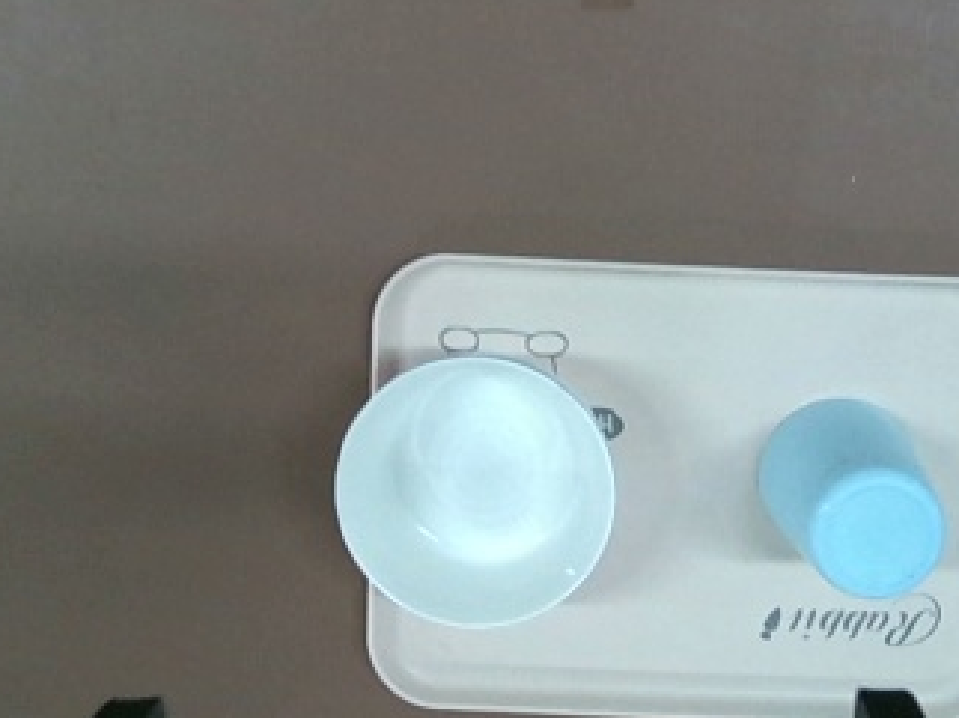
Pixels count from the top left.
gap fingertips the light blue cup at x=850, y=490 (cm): 32
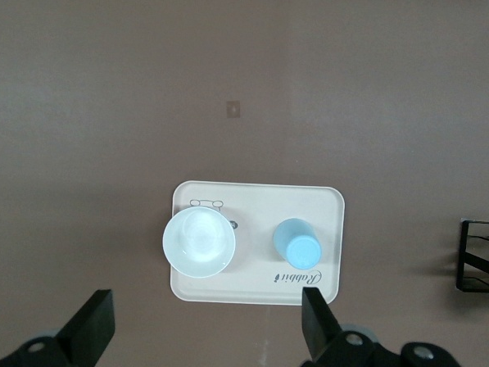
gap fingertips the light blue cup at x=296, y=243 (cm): 35
